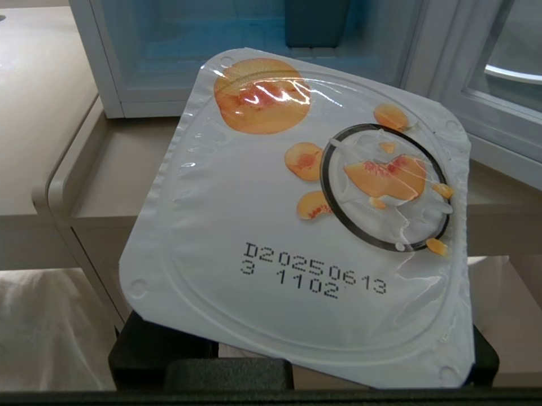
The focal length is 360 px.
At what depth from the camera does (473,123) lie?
370 millimetres

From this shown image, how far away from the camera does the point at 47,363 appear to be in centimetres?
67.5

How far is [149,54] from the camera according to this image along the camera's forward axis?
18.57 inches

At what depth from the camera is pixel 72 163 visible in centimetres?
36.5

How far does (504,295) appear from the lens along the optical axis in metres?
0.86

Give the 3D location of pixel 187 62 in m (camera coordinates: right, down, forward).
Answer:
(-0.106, -0.178, 0.460)

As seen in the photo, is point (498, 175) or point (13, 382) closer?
point (498, 175)

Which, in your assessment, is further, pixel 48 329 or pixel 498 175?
pixel 48 329

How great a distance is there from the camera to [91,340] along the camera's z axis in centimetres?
66.7

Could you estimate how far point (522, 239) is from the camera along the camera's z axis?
0.42 m

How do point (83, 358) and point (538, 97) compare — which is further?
point (83, 358)

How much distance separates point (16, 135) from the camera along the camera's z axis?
440mm

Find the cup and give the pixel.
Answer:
(300, 225)

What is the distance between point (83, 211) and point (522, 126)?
0.42m

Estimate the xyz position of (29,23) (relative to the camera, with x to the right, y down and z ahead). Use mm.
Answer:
(-506, -375, 737)

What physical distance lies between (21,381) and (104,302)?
1.296 ft

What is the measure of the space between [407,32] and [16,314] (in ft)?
2.51

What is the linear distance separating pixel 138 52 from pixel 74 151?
157mm
